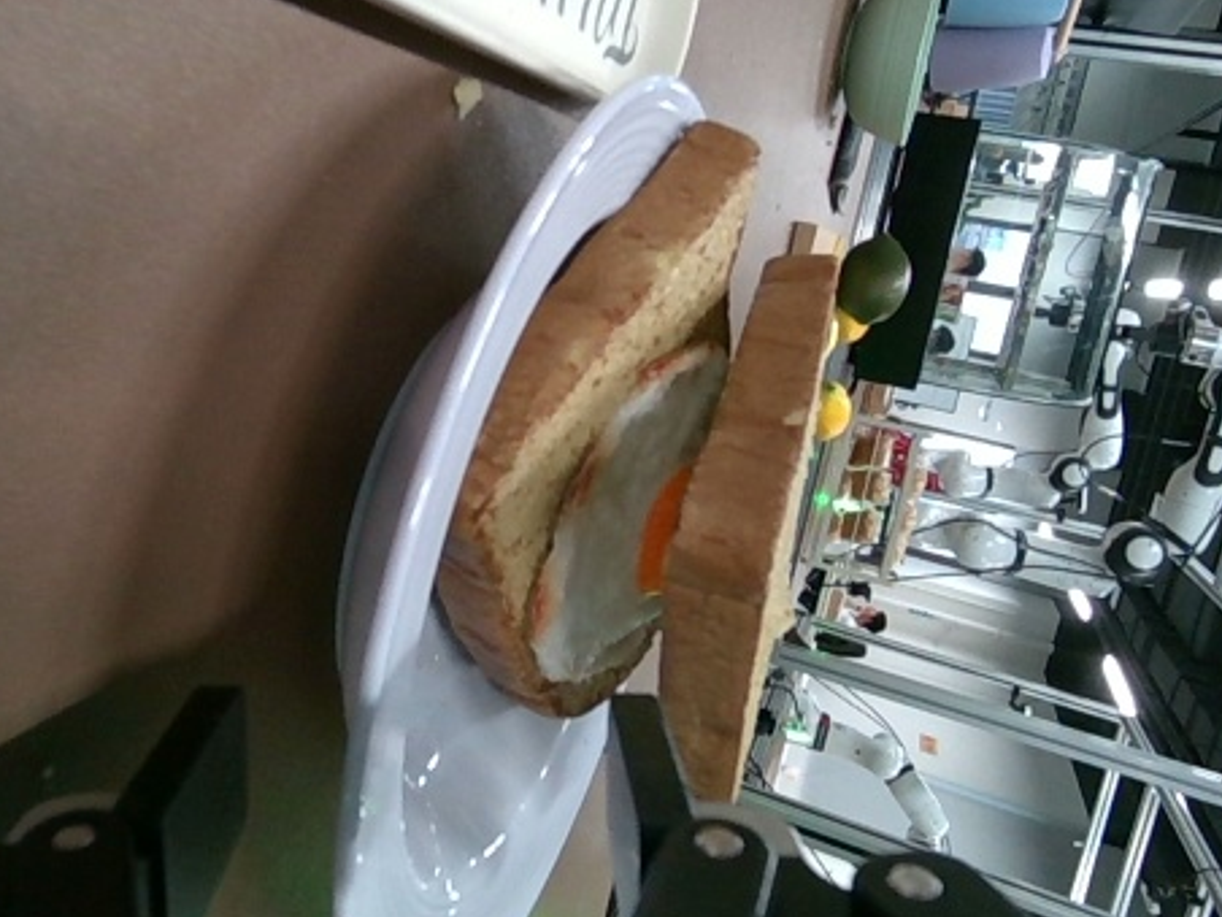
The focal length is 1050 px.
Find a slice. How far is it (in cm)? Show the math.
Position in the image: (728, 574)
Edges: (682, 516), (794, 531)
Span in the image = sqrt((794 - 682)**2 + (531 - 516)**2) = 113 px
Physical span ~ 2.3 cm
Depth = focal length * physical span / span in the image = 1050 * 2.3 / 113 = 21.4 cm
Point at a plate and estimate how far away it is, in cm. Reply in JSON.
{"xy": [469, 783], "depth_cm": 25.2}
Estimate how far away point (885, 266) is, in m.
1.002
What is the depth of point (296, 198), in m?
0.163
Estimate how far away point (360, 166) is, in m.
0.179
